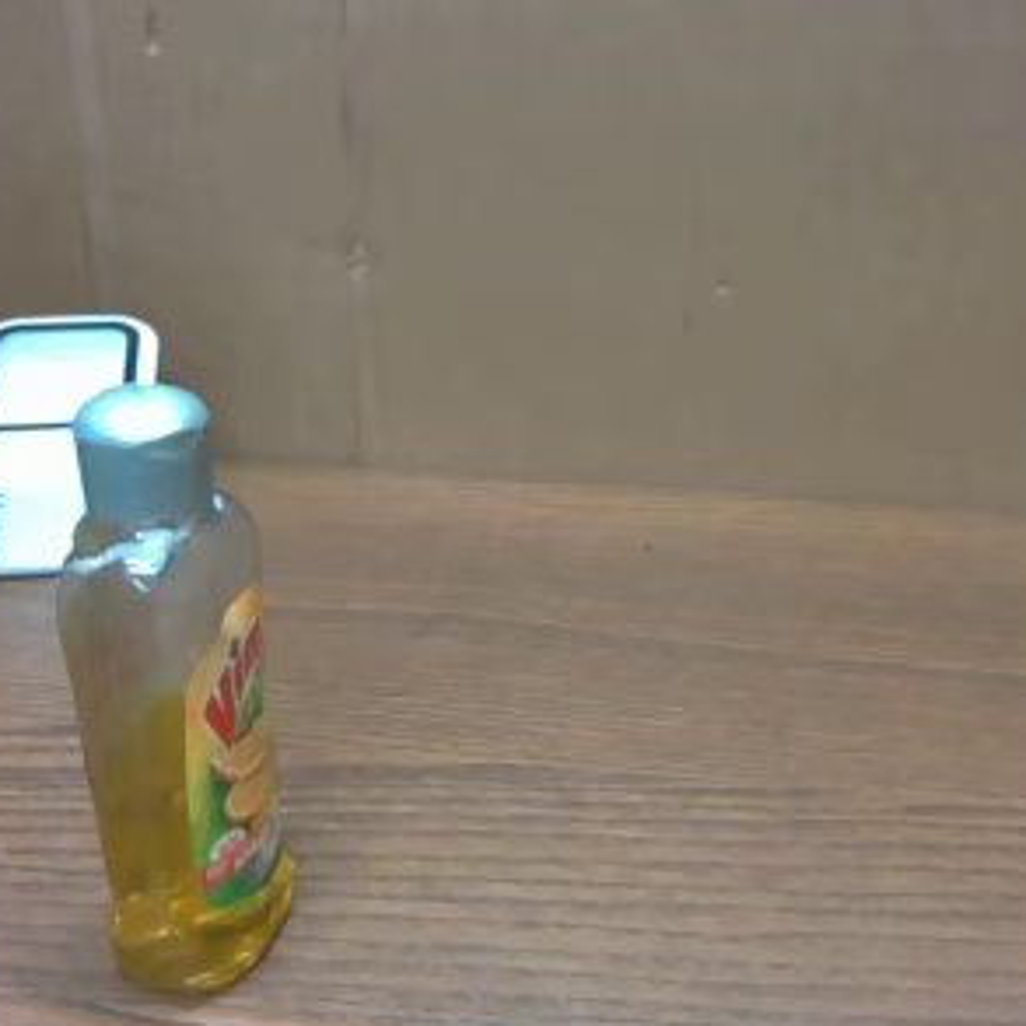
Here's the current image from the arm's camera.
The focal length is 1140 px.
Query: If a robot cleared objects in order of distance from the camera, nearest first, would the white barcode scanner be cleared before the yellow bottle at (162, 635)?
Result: no
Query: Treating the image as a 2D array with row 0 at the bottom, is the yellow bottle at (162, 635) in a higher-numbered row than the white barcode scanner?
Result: no
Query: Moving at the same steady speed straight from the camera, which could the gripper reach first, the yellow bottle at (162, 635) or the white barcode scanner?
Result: the yellow bottle
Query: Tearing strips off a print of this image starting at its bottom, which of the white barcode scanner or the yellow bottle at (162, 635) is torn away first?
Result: the yellow bottle
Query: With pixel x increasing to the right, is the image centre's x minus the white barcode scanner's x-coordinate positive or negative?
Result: positive
